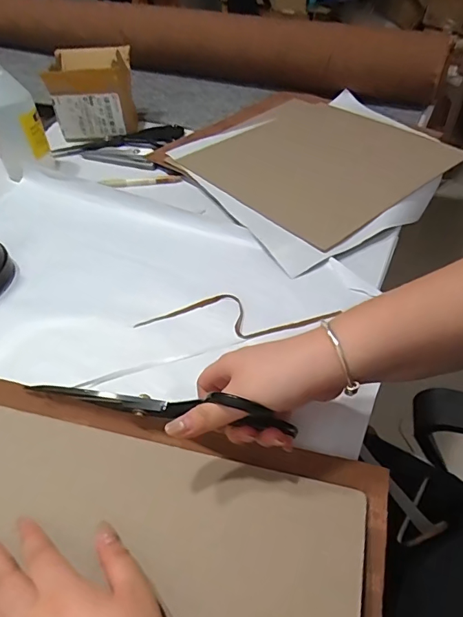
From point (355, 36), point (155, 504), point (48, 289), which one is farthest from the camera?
point (355, 36)

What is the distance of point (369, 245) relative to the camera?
58.0cm

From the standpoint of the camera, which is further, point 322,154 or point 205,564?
point 322,154

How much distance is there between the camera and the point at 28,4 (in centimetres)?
106.5

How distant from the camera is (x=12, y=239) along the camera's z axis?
23.65 inches

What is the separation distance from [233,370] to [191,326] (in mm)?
144

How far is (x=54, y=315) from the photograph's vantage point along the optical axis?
51.0 cm

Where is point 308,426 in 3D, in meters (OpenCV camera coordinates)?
(0.072, 0.110, 0.417)

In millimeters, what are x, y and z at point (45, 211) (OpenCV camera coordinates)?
(-268, -140, 645)

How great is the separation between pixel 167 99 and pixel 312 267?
582 mm

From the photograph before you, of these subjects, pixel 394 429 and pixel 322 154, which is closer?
pixel 394 429

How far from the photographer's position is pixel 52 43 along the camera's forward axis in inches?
44.78

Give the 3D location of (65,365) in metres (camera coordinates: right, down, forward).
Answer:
(-0.171, 0.059, 0.462)

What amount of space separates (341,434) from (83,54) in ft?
2.448

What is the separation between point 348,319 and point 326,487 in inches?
5.61

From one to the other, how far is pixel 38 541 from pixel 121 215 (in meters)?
0.423

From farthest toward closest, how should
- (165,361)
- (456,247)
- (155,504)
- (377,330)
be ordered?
(456,247), (165,361), (155,504), (377,330)

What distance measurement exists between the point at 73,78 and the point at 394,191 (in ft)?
1.980

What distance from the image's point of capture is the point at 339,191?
885mm

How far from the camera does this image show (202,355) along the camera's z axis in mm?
466

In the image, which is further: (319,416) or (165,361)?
(165,361)

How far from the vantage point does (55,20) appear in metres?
1.069

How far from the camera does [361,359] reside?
327mm
